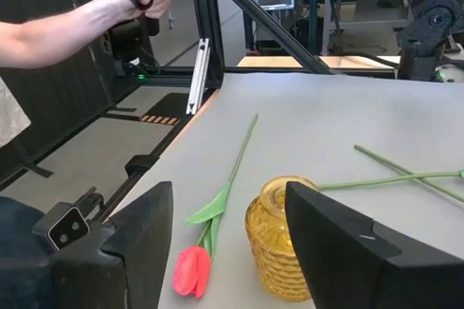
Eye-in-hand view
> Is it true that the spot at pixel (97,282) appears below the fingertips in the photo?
Yes.
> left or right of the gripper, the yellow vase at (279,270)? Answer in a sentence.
For alignment with the yellow vase at (279,270), the direction of travel is right.
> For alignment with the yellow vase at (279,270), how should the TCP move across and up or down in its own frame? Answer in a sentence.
To line the gripper up with the yellow vase at (279,270) in its own frame, it should move 48mm to the right and 119mm down.
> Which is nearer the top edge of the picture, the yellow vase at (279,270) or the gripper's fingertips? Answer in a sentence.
The gripper's fingertips are nearer the top of the picture than the yellow vase at (279,270).
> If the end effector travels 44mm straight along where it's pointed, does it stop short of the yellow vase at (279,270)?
Yes.
